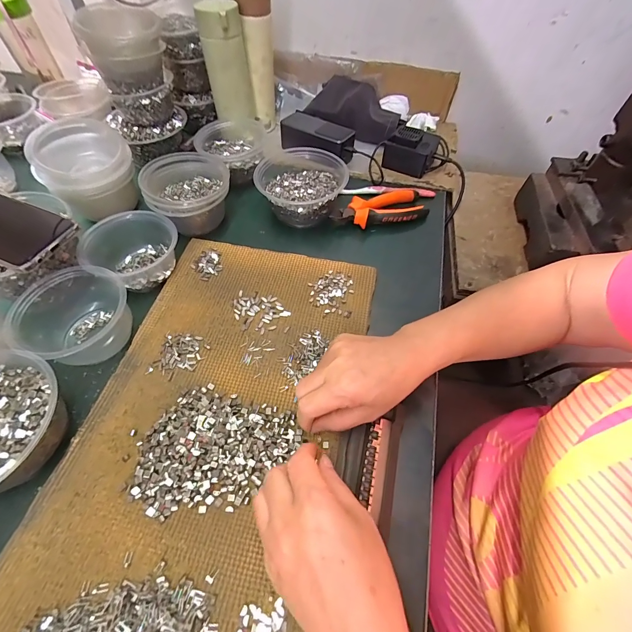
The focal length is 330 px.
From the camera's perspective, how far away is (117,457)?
1.027 ft

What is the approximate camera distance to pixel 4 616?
24.5 centimetres

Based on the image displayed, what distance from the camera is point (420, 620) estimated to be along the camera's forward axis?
24.9 centimetres

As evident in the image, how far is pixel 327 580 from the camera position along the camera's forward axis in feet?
0.617

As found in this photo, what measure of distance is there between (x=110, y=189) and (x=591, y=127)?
83.9 cm

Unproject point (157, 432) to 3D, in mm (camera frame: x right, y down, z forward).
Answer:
(-155, 113, 317)

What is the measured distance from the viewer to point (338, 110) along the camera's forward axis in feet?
1.950

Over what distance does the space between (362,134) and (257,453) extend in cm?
55.9

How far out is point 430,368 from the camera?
298 mm

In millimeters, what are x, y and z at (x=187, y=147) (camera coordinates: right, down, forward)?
(-224, -293, 567)

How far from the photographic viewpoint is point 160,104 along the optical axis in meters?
0.518

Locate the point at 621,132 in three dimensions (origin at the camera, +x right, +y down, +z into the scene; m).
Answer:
(0.351, -0.211, 0.374)

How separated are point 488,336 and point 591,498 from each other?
0.151 metres

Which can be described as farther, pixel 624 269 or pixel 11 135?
pixel 11 135

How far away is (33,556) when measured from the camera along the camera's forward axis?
26.7cm

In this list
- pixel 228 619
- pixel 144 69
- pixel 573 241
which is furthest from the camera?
pixel 144 69

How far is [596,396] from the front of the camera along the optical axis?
0.230 m

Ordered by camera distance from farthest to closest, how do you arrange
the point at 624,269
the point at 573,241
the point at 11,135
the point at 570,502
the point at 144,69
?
the point at 11,135 → the point at 144,69 → the point at 573,241 → the point at 624,269 → the point at 570,502

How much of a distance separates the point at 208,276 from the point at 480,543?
1.353ft

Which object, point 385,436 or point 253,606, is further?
point 385,436

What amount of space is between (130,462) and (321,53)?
0.765m

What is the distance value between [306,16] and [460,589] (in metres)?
0.885

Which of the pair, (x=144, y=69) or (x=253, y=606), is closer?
(x=253, y=606)
